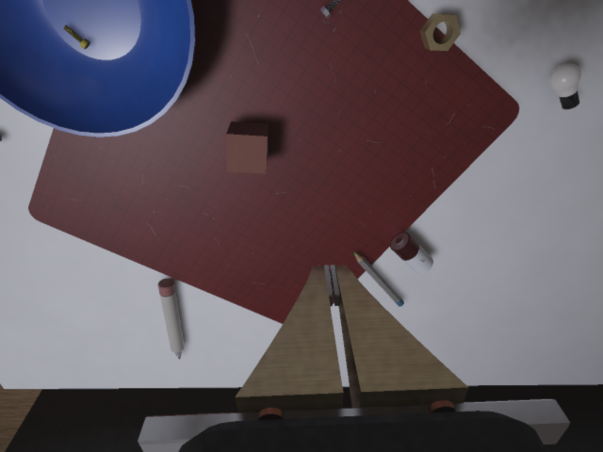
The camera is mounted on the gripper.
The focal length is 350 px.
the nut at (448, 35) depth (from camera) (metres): 0.29
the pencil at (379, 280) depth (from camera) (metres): 0.44
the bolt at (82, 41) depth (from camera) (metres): 0.28
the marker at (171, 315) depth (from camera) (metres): 0.44
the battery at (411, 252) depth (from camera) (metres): 0.39
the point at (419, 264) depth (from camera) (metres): 0.40
